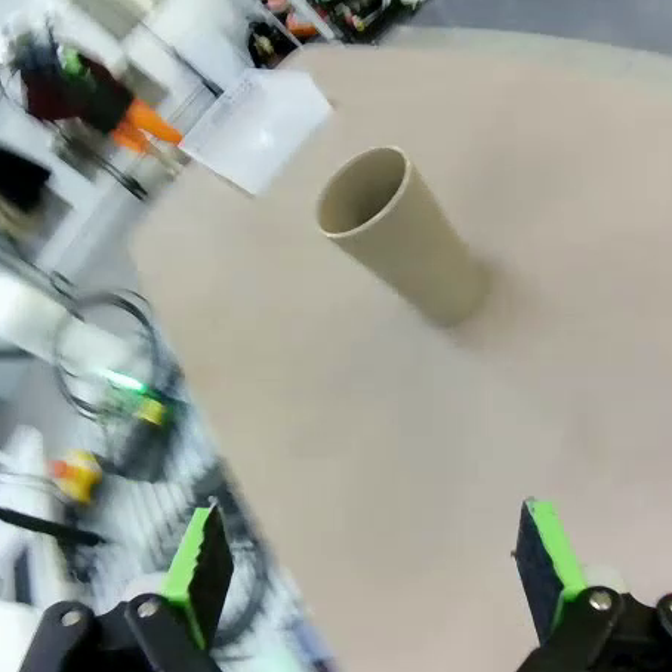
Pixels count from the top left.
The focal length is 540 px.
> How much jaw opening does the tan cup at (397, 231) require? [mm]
around 71 millimeters
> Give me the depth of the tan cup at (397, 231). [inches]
around 14.6 inches
